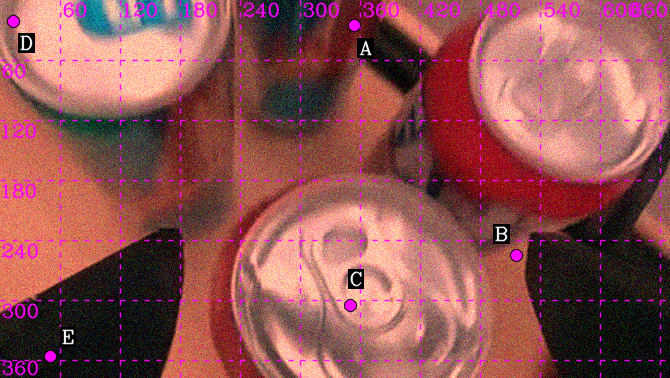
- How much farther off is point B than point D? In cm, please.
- 15.0 cm
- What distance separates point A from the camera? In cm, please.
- 17.8 cm
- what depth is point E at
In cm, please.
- 6.1 cm
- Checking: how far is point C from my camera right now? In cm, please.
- 10.8 cm
